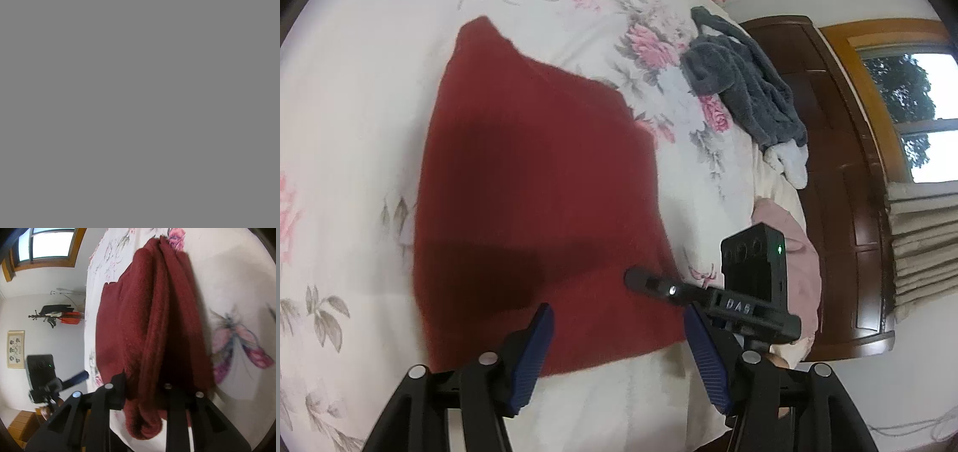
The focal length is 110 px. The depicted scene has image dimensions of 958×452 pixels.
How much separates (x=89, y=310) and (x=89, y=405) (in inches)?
33.10

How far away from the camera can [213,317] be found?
0.085 meters

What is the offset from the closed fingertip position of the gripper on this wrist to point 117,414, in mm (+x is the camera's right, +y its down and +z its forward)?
(-84, 258, 213)

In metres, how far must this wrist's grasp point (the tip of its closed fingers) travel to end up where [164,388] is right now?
0.056

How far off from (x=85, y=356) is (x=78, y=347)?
1.616m

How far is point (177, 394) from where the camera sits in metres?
0.069

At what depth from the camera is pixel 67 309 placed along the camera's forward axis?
1.770m

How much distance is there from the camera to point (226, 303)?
70 millimetres

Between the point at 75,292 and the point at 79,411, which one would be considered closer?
the point at 79,411

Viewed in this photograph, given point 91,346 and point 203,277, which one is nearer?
point 203,277

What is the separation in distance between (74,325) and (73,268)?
1.349m

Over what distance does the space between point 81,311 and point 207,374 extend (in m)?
2.661

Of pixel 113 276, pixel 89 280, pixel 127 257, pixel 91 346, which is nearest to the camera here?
pixel 127 257

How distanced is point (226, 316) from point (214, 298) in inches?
0.89

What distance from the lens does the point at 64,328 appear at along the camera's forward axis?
202.7cm

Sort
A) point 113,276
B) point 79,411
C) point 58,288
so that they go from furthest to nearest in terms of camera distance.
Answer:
point 58,288 > point 113,276 > point 79,411

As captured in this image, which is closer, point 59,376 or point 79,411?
point 79,411

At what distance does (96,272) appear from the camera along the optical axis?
70.3cm

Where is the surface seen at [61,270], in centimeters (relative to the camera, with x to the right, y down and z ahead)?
(-160.6, -147.9, 135.1)

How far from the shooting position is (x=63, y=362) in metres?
1.989

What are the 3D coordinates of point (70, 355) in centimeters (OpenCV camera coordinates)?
(-160.6, 32.7, 209.1)

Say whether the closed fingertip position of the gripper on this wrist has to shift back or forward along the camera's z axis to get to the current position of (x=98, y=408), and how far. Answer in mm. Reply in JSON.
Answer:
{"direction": "back", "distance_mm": 75}

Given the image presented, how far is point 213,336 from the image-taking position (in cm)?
8.6

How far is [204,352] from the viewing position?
89mm

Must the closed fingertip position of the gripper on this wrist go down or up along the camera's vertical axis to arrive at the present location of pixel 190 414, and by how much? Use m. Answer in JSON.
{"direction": "down", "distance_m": 0.018}

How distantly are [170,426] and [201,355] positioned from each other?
0.073 m

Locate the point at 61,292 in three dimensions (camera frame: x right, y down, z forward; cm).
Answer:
(-200.0, -125.6, 195.8)
